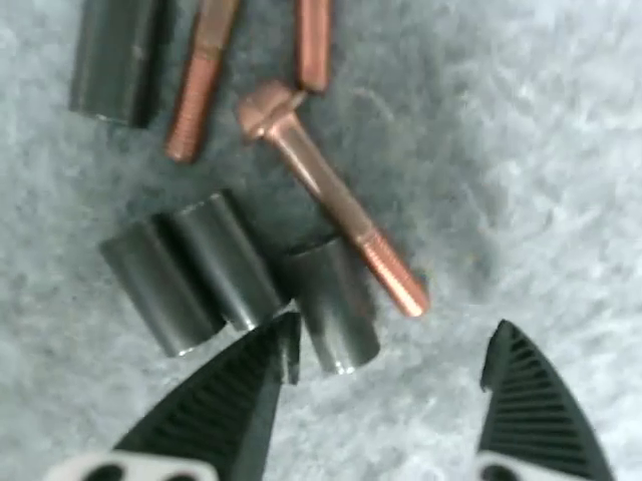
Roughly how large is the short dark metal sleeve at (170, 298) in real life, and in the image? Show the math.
True span: about 3.3 cm
Opposite edges: (128, 230), (199, 344)
Apparent span = sqrt((199 - 128)^2 + (344 - 230)^2) = 134 px
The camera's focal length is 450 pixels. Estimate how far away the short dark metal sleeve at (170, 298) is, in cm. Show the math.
Depth = focal length * true span / apparent span = 450 * 3.3 / 134 = 11.1 cm
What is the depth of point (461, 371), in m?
0.135
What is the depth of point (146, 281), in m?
0.113
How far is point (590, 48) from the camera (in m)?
0.124
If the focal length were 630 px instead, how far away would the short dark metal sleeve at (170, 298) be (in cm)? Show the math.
Depth = focal length * true span / apparent span = 630 * 3.3 / 134 = 15.5 cm
